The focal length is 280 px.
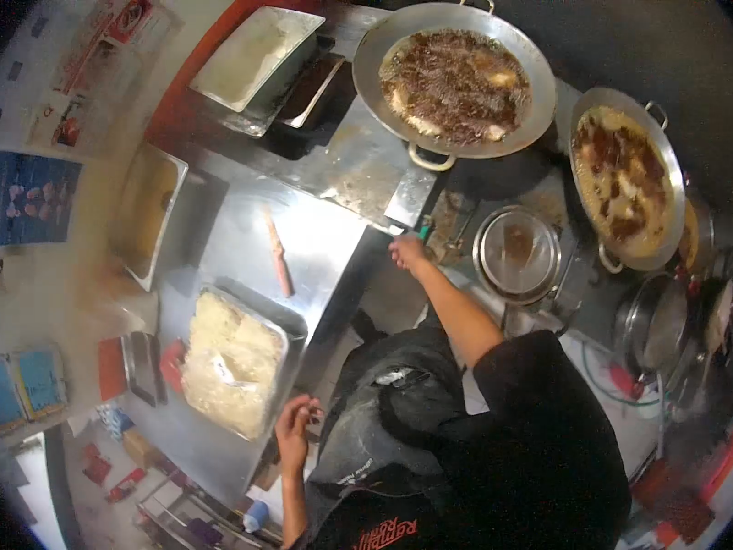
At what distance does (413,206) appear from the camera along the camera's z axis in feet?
2.301

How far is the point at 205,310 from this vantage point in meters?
0.600

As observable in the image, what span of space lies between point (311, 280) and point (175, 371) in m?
0.589

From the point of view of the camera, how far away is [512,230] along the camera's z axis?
69.2 centimetres

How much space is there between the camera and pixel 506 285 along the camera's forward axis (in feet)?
2.199

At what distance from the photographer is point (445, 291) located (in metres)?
0.501

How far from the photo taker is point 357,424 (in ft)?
1.404

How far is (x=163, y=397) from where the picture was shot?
0.740 m

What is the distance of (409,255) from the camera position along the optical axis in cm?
59.9

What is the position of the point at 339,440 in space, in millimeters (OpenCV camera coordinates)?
(-49, 288, 429)

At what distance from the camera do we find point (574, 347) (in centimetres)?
124.7

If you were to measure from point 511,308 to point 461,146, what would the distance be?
433 millimetres

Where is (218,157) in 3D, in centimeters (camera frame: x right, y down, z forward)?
(-42.2, -32.6, 67.0)

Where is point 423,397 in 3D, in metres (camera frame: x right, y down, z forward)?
(0.101, 0.220, 0.464)

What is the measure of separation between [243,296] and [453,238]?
1.872 feet
